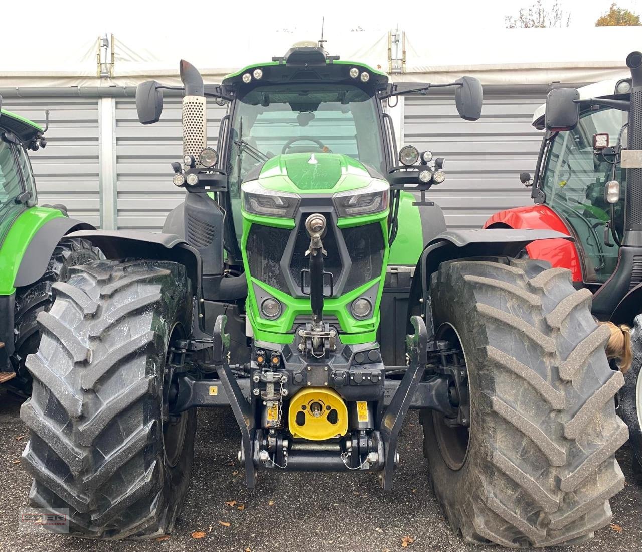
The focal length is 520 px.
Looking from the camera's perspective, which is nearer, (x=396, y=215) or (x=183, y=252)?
(x=183, y=252)

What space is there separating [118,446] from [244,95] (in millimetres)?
2221

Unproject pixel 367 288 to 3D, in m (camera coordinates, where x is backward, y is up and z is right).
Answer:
(-2.44, -0.06, 0.22)

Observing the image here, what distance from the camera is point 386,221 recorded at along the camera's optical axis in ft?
8.07

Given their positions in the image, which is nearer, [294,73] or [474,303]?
[474,303]

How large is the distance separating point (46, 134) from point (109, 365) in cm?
669

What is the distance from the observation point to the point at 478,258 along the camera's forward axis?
102 inches

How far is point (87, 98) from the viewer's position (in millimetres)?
7277

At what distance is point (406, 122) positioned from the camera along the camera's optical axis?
718 centimetres

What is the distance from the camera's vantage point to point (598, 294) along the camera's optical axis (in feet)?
11.9

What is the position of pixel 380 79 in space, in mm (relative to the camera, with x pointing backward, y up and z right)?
(-3168, 1210, 365)

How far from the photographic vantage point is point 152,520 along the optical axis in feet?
6.97

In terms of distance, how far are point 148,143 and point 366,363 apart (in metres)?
6.12

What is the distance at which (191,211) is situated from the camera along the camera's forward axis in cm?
303

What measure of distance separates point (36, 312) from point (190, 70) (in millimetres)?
2173

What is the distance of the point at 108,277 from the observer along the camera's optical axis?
230cm

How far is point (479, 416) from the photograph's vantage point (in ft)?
6.89

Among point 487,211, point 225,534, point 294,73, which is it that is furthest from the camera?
point 487,211

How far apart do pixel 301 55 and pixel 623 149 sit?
231 centimetres

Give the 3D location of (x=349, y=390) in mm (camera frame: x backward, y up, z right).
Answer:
(-2230, -496, 125)

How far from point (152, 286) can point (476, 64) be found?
5954 millimetres

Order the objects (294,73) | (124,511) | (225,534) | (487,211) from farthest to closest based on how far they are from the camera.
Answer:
(487,211) → (294,73) → (225,534) → (124,511)

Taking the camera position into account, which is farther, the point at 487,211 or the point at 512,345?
the point at 487,211
